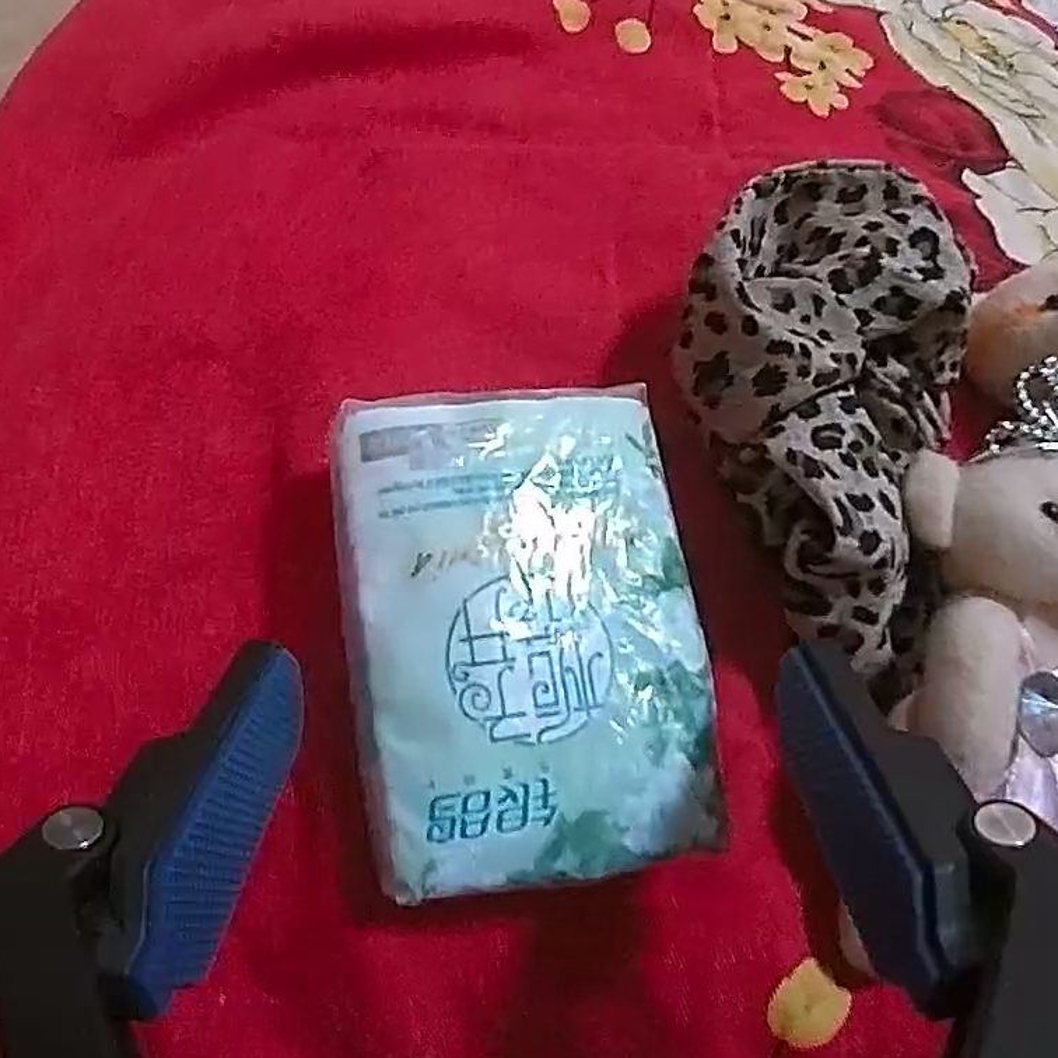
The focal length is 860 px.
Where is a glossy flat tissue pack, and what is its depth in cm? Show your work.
Location: (529, 643)
Opposite edges: (347, 658), (700, 618)
Size in the image = sqrt((700 - 347)**2 + (658 - 618)**2) = 355 px
True size ~ 5.2 cm
Distance from the camera = focal length * true size / size in the image = 860 * 5.2 / 355 = 12.6 cm
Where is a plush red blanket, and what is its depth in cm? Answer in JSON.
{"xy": [276, 149], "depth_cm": 20.2}
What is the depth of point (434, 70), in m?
0.227
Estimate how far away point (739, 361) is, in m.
0.155
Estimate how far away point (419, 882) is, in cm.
10.4
